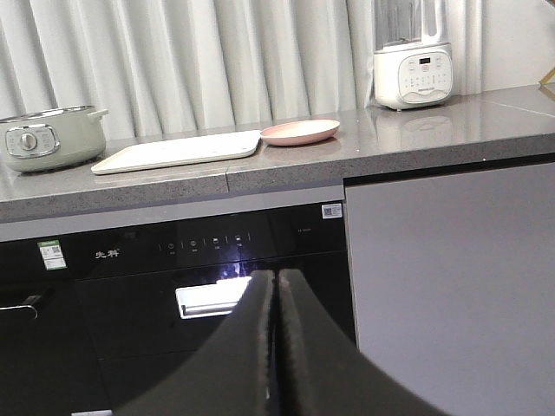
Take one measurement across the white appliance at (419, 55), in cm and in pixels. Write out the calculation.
Real size ≈ 19.7 cm
Endpoints: (375, 55), (450, 55)
Size in pixels = 450 - 375 = 75 px
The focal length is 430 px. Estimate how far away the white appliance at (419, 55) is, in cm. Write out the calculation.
Distance from the camera = focal length × real size / size in pixels = 430 × 19.7 / 75 = 112.9 cm
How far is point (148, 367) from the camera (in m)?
1.00
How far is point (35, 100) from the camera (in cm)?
143.9
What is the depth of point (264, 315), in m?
0.07
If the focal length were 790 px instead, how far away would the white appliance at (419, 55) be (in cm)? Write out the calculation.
Distance from the camera = focal length × real size / size in pixels = 790 × 19.7 / 75 = 207.5 cm
